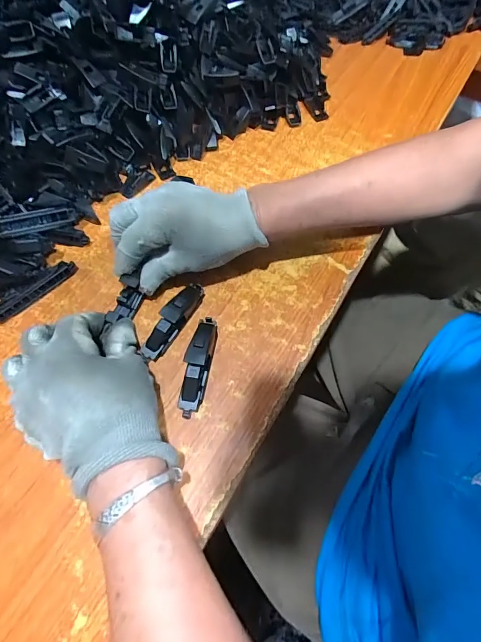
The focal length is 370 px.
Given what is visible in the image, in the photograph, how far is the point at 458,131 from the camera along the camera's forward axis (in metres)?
0.285

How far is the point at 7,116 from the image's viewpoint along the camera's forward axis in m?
0.367

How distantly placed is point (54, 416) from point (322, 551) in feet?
0.858

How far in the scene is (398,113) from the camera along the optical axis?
452mm

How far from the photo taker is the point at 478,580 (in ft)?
0.653

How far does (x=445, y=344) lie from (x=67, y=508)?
0.382 m

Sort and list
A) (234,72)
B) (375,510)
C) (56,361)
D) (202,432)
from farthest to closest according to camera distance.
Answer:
(234,72), (375,510), (202,432), (56,361)

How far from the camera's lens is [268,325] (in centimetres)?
34.4

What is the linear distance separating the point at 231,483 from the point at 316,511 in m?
0.120

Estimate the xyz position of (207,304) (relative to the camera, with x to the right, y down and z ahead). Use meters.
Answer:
(-0.030, -0.018, 0.354)

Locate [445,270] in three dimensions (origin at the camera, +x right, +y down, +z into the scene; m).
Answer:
(0.299, -0.077, 0.521)

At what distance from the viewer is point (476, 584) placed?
19.9 cm

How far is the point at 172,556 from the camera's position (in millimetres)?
238

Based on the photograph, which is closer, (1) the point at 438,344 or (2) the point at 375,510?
(2) the point at 375,510

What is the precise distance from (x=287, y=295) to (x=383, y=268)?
34.4 centimetres

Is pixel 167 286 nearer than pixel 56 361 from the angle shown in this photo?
No

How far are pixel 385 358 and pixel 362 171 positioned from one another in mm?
233

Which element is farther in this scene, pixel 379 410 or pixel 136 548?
pixel 379 410

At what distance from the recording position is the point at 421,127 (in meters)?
0.438

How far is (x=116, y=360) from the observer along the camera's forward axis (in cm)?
29.0

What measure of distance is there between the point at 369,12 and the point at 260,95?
276mm

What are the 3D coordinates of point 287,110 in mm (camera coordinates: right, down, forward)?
(59, -266, 434)

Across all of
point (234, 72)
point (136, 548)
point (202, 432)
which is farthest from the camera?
point (234, 72)
